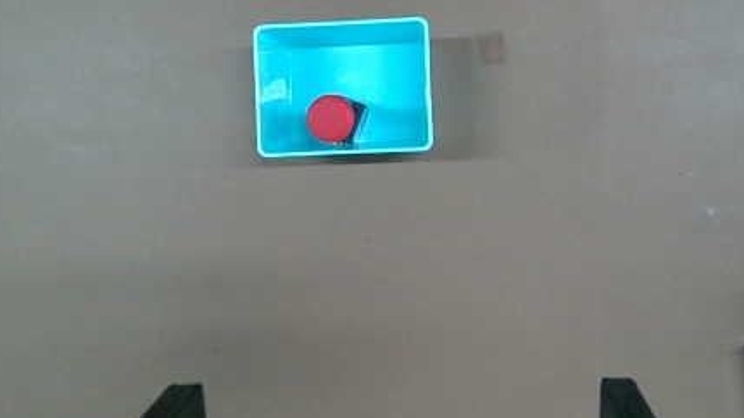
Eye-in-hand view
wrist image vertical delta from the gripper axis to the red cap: up by 5 centimeters
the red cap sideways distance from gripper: left by 8 centimeters
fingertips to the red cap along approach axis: 37 centimeters
